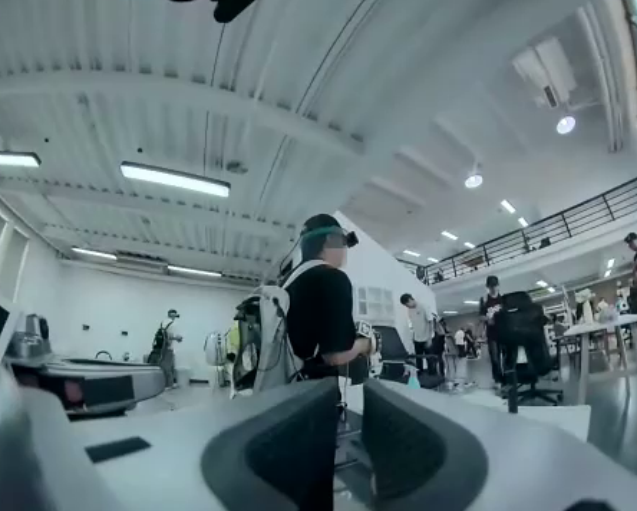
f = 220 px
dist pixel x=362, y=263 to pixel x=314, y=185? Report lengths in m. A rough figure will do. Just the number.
2.17
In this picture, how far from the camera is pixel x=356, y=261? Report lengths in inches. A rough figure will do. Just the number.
166
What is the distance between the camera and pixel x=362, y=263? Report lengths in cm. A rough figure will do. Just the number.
433
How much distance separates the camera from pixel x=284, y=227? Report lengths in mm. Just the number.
3618
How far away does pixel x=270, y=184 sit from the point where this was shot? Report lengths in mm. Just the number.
2677
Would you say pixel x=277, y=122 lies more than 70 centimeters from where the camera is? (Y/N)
Y
